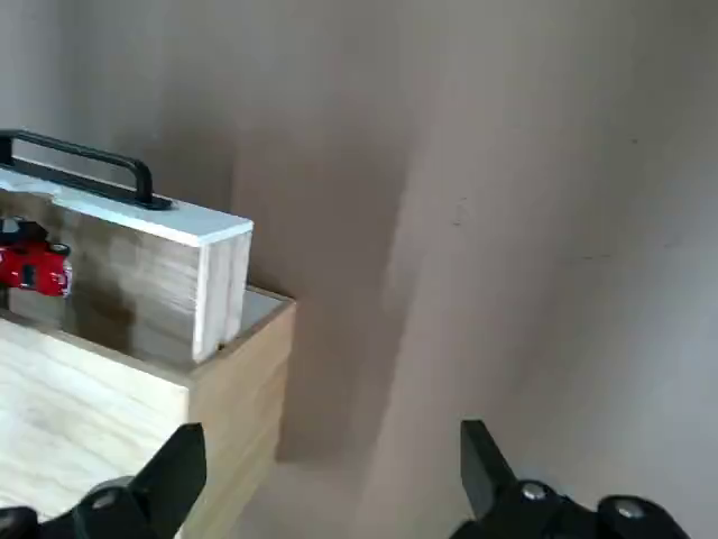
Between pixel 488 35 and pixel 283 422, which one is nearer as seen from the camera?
pixel 488 35

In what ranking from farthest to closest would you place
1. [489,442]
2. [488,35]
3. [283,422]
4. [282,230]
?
[283,422] → [282,230] → [488,35] → [489,442]

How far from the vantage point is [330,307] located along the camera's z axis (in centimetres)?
51.8

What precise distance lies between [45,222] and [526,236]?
19.22 inches

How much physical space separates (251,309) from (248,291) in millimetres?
46

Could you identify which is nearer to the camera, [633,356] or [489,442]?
[489,442]

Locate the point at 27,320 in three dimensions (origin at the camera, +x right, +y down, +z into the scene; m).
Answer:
(-0.298, 0.044, 0.385)

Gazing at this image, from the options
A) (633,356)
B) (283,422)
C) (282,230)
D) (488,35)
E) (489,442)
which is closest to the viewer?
(489,442)

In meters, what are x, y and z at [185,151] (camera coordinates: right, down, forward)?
(-0.209, -0.144, 0.517)

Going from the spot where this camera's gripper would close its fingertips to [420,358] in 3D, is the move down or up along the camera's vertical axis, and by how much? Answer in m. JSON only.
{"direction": "down", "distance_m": 0.046}

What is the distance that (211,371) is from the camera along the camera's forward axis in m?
0.37

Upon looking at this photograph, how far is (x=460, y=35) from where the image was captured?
0.40 metres

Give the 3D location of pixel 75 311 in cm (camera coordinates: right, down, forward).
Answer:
(-30.7, 4.3, 46.4)

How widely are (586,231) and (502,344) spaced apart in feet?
0.47

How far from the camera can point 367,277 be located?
49.3cm

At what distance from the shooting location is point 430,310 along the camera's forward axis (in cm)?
48.1

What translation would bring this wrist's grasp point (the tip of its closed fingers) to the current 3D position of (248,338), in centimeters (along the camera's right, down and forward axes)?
(-10.2, 1.2, 27.3)

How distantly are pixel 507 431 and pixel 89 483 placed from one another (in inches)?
17.15

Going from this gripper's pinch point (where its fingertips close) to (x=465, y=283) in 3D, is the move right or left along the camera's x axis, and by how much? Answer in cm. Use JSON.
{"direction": "right", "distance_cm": 11.9}

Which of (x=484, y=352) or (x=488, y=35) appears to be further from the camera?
(x=484, y=352)

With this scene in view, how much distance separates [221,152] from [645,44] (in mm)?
427

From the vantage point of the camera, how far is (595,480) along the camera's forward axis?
1.575 feet

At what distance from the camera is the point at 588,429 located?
1.529 feet

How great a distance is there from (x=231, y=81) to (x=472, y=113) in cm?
26.3

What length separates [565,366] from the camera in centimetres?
45.4

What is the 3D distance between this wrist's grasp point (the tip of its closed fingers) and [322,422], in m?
0.44

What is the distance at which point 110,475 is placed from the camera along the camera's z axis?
398 mm
